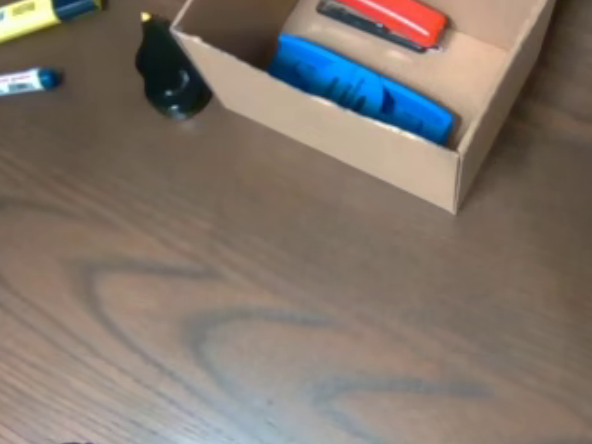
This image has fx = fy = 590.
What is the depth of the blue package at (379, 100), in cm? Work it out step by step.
Actual size ≈ 14.0 cm
Endpoints: (277, 52), (450, 133)
Size in the image = √((450 − 277)² + (133 − 52)²) = 191 px
Distance from the camera = focal length × actual size ÷ size in the image = 590 × 14.0 ÷ 191 = 43.2 cm
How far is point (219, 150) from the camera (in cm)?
43.2
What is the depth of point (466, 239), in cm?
39.9
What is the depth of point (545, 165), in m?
0.406
